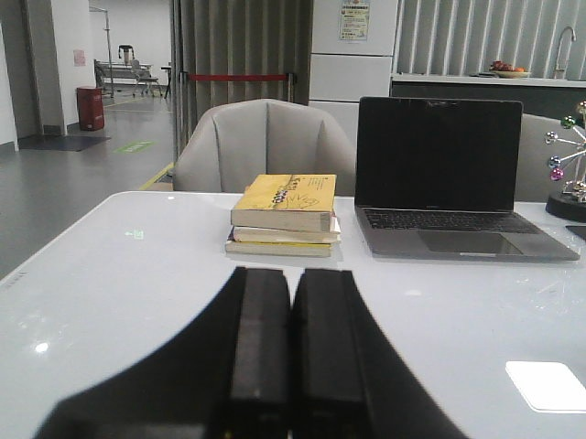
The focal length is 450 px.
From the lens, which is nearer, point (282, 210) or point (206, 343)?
point (206, 343)

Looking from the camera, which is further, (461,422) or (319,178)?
(319,178)

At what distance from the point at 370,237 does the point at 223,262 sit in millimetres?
233

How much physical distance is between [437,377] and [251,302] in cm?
36.7

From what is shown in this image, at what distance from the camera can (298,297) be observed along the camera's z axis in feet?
0.351

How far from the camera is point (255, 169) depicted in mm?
1206

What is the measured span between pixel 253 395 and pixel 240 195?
85.6 centimetres

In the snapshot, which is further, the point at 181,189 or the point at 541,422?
the point at 181,189

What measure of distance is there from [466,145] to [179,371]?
2.761ft

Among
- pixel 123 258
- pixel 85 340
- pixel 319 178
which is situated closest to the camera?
pixel 85 340

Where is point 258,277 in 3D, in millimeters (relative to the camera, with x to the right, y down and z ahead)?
(-9, 20, 113)

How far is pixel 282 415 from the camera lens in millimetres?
70

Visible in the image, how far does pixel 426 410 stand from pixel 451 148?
0.821m

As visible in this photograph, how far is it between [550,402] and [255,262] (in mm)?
372

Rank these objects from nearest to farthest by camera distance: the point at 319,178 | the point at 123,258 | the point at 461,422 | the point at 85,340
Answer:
the point at 461,422, the point at 85,340, the point at 123,258, the point at 319,178

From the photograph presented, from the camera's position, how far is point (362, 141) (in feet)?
2.720

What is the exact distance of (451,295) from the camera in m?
0.554

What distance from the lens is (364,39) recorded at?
3.135 m

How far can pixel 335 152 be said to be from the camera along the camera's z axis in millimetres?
1127

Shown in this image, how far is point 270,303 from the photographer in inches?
3.99

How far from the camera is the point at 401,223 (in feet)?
2.508

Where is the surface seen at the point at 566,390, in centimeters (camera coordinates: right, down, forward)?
(24.1, 16.9, 40.0)

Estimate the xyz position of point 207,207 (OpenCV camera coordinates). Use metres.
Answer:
(-0.162, 0.015, 0.843)
